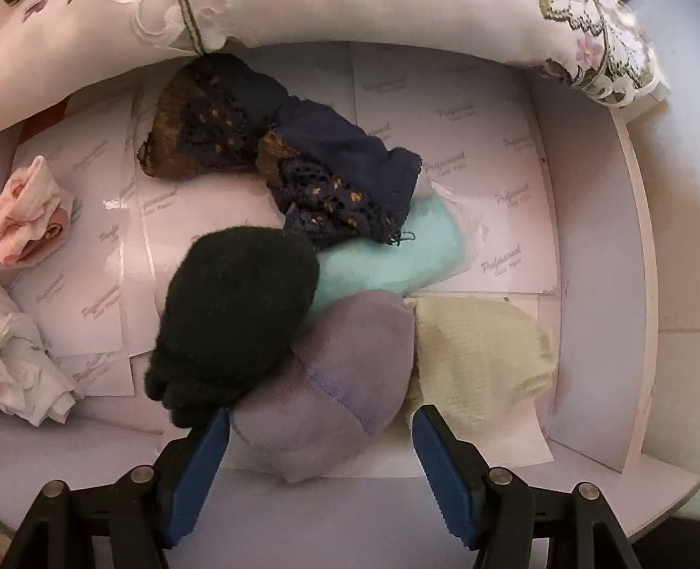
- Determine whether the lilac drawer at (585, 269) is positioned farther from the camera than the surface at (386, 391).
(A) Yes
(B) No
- (A) Yes
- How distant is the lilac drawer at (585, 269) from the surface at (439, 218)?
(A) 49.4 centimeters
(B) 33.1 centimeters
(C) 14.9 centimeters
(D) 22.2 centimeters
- (C) 14.9 centimeters
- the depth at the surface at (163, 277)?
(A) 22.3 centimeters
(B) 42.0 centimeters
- (A) 22.3 centimeters
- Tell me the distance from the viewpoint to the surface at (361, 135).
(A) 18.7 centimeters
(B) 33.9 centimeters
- (A) 18.7 centimeters
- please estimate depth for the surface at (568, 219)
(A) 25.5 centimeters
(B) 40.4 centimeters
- (A) 25.5 centimeters
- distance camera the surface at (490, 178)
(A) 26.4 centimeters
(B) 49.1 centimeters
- (A) 26.4 centimeters
